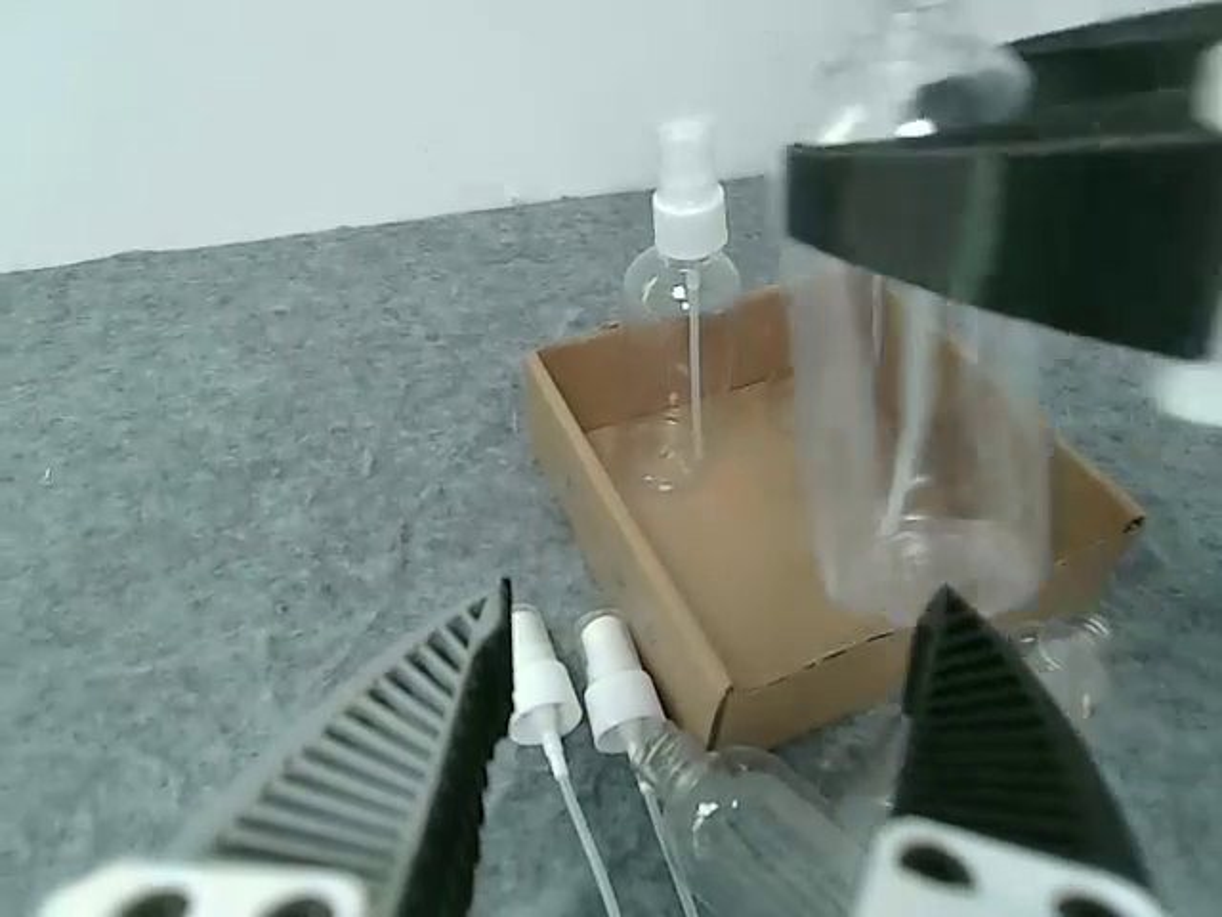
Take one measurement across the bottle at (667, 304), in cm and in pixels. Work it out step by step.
True span ≈ 3.8 cm
Opposite edges: (622, 302), (731, 308)
Span in the image = √((731 − 622)² + (308 − 302)²) = 109 px
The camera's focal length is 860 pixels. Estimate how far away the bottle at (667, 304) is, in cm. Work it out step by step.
Depth = focal length × true span ÷ span in the image = 860 × 3.8 ÷ 109 = 30.0 cm
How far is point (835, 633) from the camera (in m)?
0.304
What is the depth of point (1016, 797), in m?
0.082
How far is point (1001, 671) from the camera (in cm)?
10.2
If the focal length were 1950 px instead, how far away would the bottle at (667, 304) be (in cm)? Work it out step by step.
Depth = focal length × true span ÷ span in the image = 1950 × 3.8 ÷ 109 = 68.0 cm
